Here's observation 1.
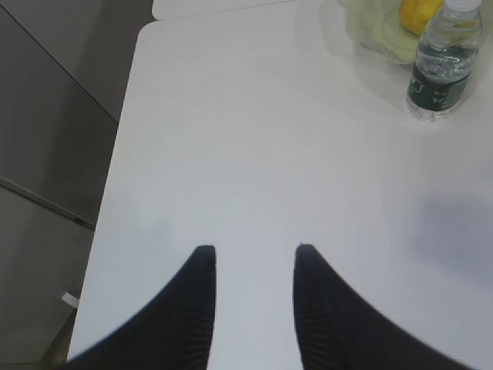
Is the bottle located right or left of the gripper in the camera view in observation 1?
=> Right.
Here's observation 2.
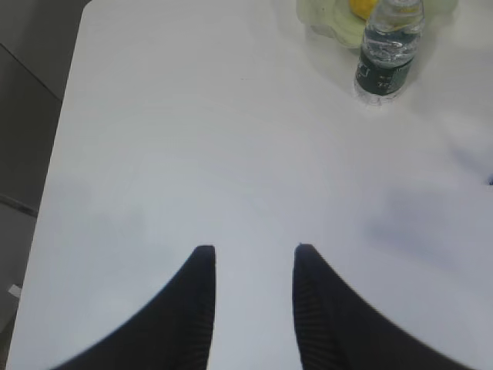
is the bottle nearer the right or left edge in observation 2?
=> Right.
